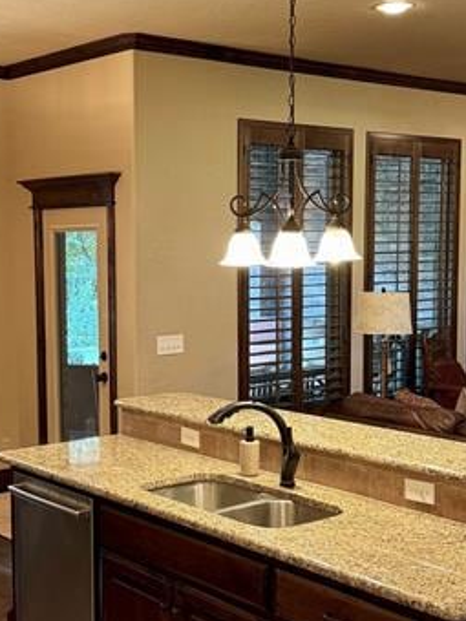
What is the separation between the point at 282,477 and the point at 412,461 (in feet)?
1.71

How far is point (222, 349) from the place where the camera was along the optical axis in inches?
255

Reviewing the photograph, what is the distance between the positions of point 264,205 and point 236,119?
620 millimetres

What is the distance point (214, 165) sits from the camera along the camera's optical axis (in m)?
6.38

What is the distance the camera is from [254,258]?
11.4 feet

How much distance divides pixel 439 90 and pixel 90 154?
320 centimetres

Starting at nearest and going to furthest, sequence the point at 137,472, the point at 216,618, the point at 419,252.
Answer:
the point at 216,618 < the point at 137,472 < the point at 419,252

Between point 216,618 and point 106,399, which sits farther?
point 106,399

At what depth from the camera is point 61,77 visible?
6.51 meters

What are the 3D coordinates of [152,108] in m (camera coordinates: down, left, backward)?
(-1.26, 0.51, -6.03)

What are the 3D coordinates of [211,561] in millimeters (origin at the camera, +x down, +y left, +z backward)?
(810, 72, -3067)

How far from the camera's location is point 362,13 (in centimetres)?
552

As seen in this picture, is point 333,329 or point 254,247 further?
point 333,329

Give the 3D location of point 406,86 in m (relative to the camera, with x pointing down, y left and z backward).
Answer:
(-1.75, -1.36, -7.70)

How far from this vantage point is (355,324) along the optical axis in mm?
7324

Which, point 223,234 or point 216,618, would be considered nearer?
point 216,618

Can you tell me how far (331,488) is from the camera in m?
3.55

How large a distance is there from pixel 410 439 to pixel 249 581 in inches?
41.3

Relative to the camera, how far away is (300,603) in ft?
9.06

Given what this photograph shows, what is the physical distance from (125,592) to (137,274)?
2844 millimetres

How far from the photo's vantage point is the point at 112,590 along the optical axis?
139 inches

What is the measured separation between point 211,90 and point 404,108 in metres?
2.02

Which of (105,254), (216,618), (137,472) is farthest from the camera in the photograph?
(105,254)
